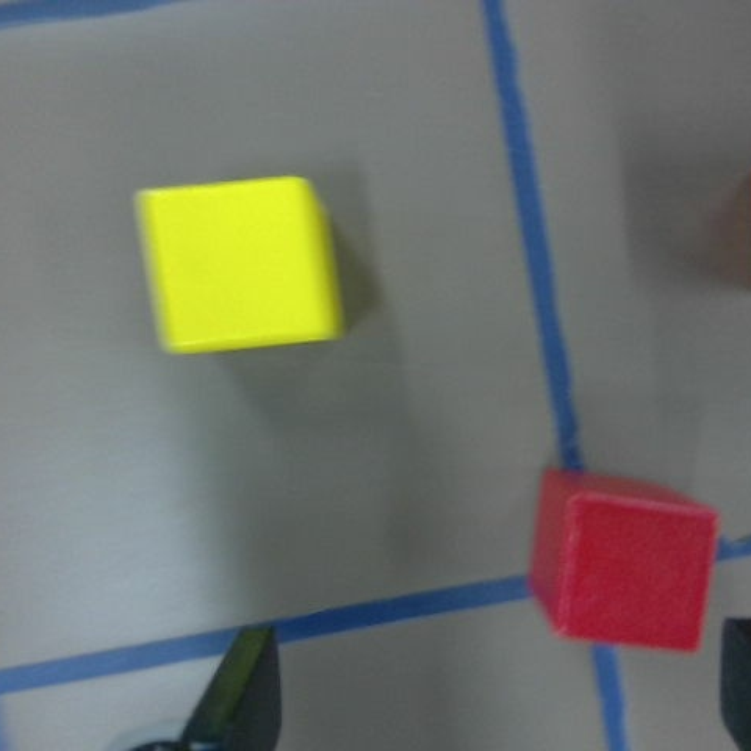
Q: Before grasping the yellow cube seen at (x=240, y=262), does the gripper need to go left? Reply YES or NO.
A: YES
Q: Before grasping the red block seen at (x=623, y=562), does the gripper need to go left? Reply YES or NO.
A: NO
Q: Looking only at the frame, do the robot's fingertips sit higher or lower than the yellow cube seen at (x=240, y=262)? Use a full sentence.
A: The robot's fingertips are lower in the frame.
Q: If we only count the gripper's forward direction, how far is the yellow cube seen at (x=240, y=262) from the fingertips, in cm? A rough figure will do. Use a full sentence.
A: Looking down the gripper's axis, the fingertips are behind the yellow cube seen at (x=240, y=262) by 7 centimetres.
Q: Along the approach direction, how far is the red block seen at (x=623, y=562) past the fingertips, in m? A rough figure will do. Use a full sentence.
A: The gripper's remaining advance to be level with the red block seen at (x=623, y=562) is 0.07 metres.
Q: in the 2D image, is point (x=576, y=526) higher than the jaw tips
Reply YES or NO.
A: YES.
